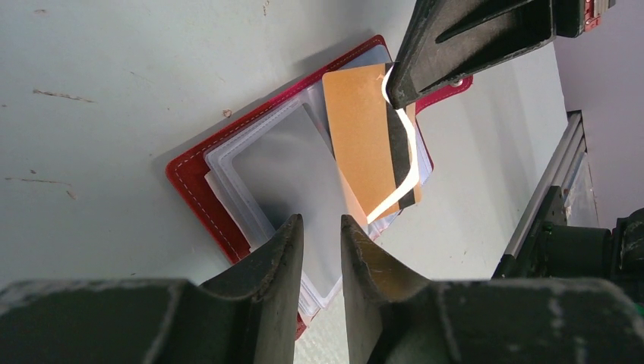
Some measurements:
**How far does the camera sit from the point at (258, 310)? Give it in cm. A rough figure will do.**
5 cm

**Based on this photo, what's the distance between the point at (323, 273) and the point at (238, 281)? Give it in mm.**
94 mm

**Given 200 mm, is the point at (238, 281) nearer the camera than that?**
Yes

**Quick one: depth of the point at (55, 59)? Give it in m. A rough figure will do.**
0.11 m

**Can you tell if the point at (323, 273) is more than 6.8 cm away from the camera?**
Yes

